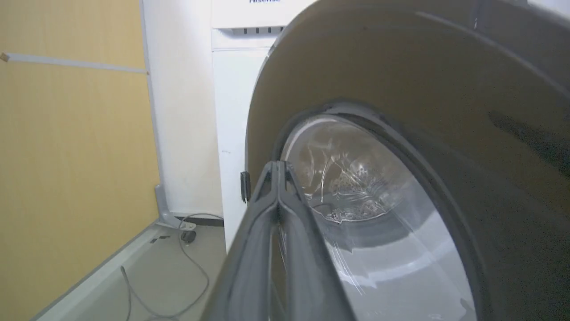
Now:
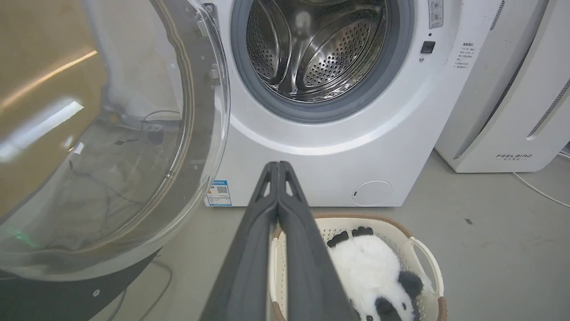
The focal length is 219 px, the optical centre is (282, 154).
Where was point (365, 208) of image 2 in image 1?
out of view
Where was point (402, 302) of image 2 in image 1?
out of view
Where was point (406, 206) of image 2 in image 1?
out of view
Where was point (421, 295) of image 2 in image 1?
out of view
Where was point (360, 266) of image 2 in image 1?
out of view
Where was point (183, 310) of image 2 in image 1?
out of view
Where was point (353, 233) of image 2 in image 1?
out of view
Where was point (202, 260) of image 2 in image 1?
out of view
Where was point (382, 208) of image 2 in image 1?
out of view
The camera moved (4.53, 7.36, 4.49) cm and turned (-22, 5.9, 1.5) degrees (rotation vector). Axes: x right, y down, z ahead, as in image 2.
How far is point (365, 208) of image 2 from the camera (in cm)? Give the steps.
Match in image 1: out of view, so can't triangulate
Estimated depth ~ 69.4 cm
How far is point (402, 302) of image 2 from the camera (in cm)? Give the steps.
Match in image 1: out of view, so can't triangulate
Estimated depth ~ 38.8 cm
